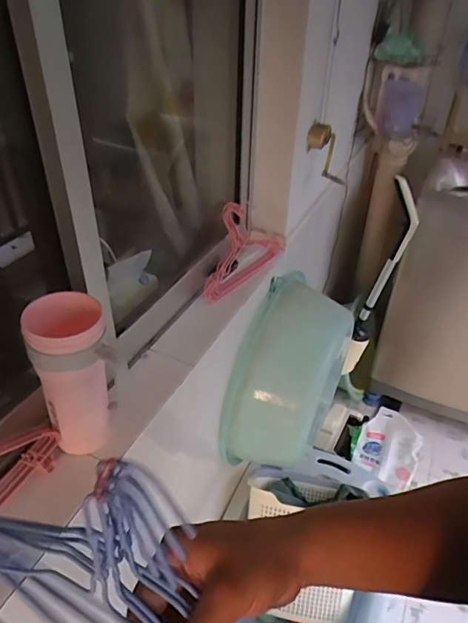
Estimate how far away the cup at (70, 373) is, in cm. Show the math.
Endpoints: (61, 292), (70, 455)
Real size ≈ 23.9 cm
Apparent size = sqrt((70 - 61)^2 + (455 - 292)^2) = 163 px
Focal length ≈ 470 px
Depth = focal length * real size / apparent size = 470 * 23.9 / 163 = 68.9 cm
